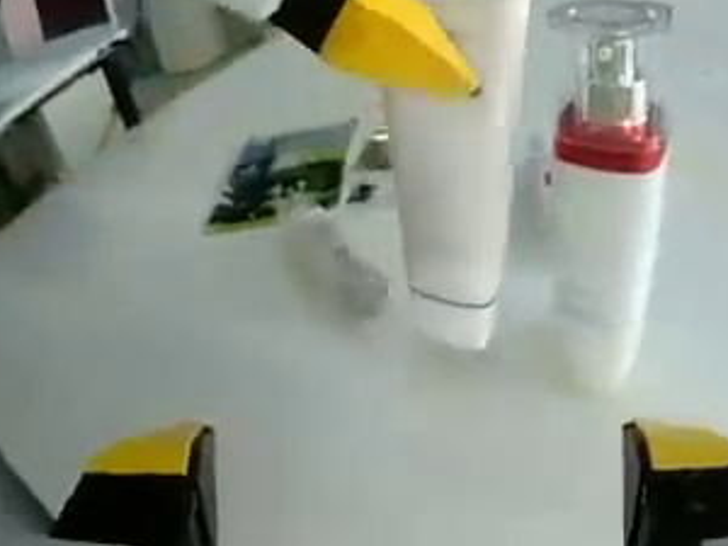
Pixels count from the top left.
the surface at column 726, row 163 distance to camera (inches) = 12.3
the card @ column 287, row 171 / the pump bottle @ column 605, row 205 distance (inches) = 13.3
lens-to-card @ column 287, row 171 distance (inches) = 17.7
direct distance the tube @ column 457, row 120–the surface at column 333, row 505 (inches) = 6.6
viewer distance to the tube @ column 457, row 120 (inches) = 6.4
